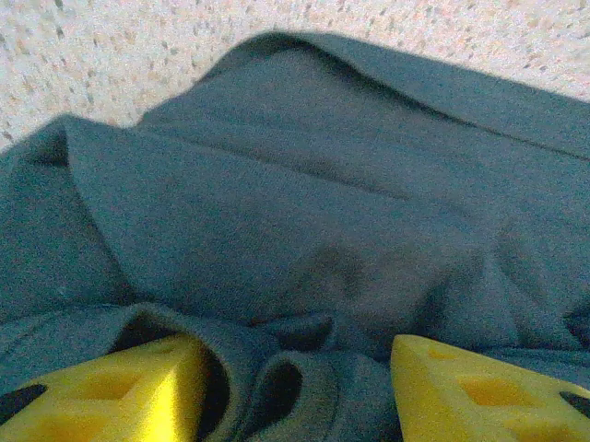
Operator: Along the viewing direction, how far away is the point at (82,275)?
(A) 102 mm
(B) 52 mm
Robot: A
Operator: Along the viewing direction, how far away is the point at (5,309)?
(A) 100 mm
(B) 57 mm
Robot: A
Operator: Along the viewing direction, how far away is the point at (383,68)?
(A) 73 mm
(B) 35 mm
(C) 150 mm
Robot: C
